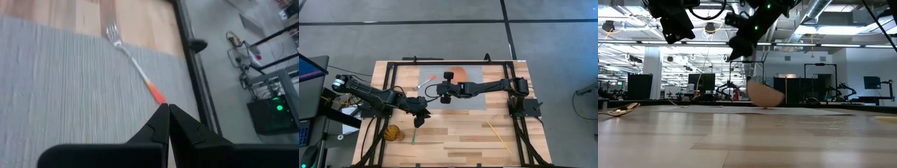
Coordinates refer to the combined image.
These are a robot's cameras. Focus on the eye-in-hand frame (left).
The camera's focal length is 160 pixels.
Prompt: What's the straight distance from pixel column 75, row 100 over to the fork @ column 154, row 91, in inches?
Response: Straight line: 6.1 inches.

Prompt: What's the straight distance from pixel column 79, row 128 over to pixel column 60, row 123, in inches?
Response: Straight line: 1.0 inches.

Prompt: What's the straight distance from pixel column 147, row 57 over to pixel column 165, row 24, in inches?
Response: Straight line: 5.7 inches.

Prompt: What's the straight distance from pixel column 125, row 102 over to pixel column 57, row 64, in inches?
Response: Straight line: 4.9 inches.

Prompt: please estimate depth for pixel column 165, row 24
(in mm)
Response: Somewhere near 452 millimeters.

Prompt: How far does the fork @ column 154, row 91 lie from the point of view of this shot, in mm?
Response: Maybe 340 millimeters.

